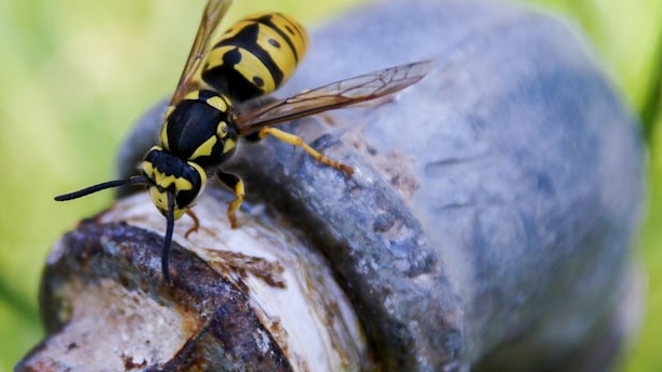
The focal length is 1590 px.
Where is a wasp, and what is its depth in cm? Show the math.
Position in the image: (239, 105)
Endpoints: (57, 199), (307, 43)
Size in the image = sqrt((307 - 57)**2 + (199 - 43)**2) = 295 px
Actual size ~ 1.8 cm
Depth = focal length * actual size / size in the image = 1590 * 1.8 / 295 = 9.7 cm
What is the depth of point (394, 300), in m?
0.09
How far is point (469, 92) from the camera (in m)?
0.09
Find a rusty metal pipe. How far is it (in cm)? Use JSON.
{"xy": [366, 269], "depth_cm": 8.5}
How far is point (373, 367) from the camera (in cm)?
8.8
